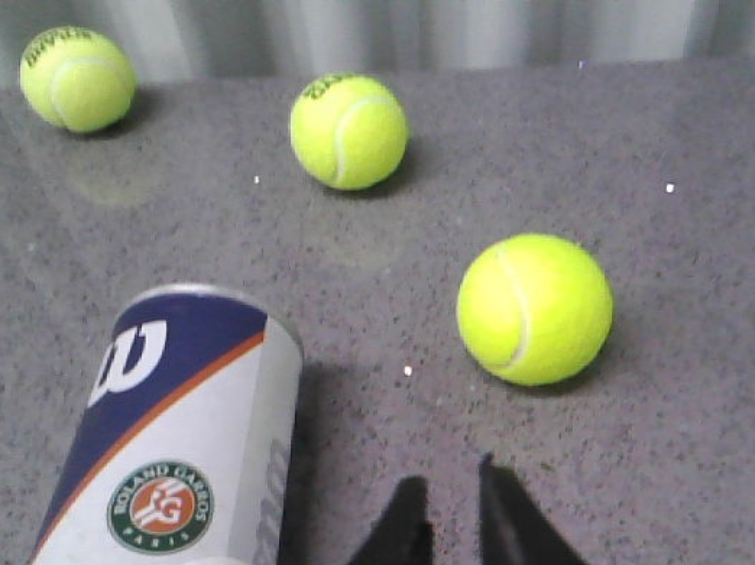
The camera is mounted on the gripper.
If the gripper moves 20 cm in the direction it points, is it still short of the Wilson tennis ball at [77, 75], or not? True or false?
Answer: True.
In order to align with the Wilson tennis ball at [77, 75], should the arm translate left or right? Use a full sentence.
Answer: In this image, the Wilson tennis ball at [77, 75] sits on the gripper's left.
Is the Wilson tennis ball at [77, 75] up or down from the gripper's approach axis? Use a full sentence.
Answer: To aim directly at the Wilson tennis ball at [77, 75], the end effector must shift, in its own frame, up.
